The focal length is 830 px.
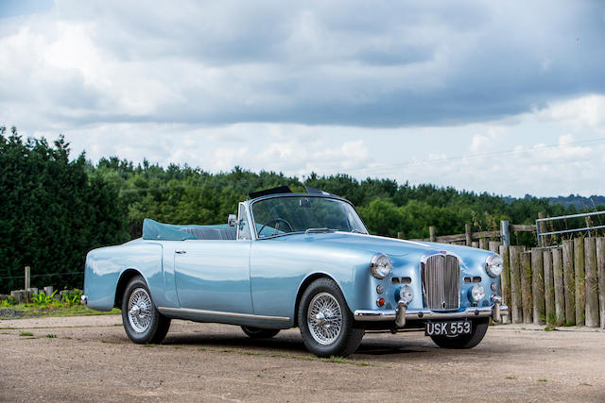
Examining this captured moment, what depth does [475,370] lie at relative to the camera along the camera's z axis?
25.0 ft

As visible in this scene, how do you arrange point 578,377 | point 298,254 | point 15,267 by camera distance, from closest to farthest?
1. point 578,377
2. point 298,254
3. point 15,267

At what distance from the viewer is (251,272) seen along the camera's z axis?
30.5ft

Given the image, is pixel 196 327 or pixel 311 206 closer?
pixel 311 206

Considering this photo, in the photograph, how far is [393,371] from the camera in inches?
298

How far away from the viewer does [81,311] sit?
61.6 feet

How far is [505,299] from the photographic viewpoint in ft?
48.1

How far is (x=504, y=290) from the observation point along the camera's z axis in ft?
47.9

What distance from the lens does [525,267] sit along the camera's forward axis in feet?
46.6

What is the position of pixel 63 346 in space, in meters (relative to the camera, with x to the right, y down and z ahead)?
(-2.92, 1.78, 10.12)

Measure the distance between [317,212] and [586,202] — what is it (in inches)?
300

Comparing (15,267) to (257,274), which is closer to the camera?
(257,274)

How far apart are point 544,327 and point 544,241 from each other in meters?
3.18

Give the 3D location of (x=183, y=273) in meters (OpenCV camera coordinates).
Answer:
(-1.46, 0.89, 10.20)

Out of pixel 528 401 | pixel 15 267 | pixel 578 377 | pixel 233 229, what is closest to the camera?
pixel 528 401

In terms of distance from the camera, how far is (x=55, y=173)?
42000 millimetres

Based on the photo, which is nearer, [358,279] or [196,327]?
[358,279]

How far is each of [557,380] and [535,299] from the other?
290 inches

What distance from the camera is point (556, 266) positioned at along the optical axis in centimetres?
1359

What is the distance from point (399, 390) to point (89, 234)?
37.3 m

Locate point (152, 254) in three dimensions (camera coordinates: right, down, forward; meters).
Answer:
(-1.95, 0.69, 10.73)

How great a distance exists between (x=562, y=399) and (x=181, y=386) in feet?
9.69

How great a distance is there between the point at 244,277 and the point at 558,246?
273 inches
